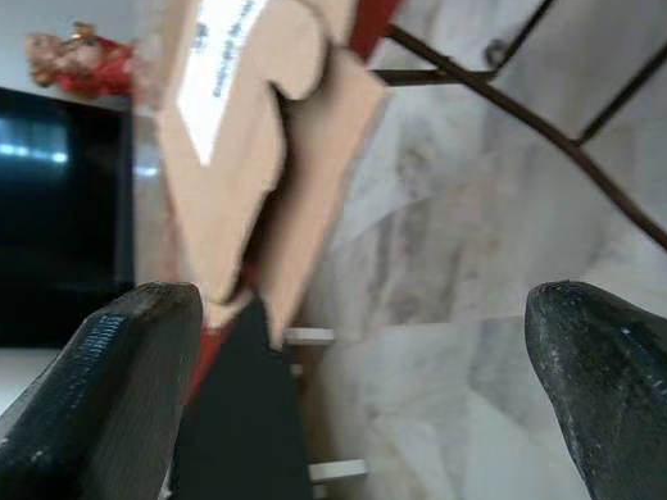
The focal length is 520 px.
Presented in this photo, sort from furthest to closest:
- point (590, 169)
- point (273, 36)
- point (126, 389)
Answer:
point (590, 169), point (273, 36), point (126, 389)

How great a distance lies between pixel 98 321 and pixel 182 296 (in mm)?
21

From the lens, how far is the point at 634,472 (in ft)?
0.220

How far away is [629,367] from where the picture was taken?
6.8cm

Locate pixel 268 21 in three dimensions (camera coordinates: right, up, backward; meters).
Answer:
(-0.026, 0.093, -0.211)

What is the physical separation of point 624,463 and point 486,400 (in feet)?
3.321

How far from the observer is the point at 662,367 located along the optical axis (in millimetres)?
64

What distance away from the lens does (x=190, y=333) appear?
9.6cm

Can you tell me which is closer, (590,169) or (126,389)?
(126,389)

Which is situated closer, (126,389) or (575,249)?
(126,389)

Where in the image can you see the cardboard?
(259, 119)

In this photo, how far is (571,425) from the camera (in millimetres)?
84

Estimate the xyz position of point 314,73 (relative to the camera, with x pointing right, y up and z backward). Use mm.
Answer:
(-6, 57, -168)

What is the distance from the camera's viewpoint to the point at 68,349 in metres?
0.066

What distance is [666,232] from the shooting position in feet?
2.724

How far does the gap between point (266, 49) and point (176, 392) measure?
16.0 centimetres

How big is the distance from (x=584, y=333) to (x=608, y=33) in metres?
0.994

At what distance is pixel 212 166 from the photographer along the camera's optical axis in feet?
0.806
